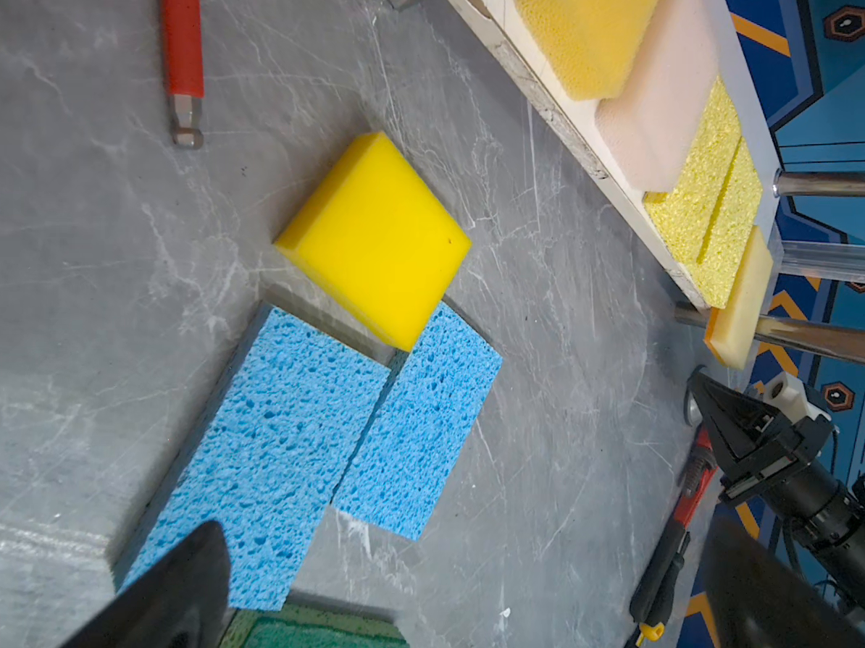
[INFO] the yellow foam sponge at pixel (376, 240) real width: 8 cm
[INFO] the bright yellow sponge at pixel (719, 261) z distance from camera: 41 cm
[INFO] the yellow foam sponge at pixel (376, 240) distance from lens: 24 cm
[INFO] range the yellow foam sponge at pixel (376, 240) to the bright yellow sponge at pixel (719, 261): 31 cm
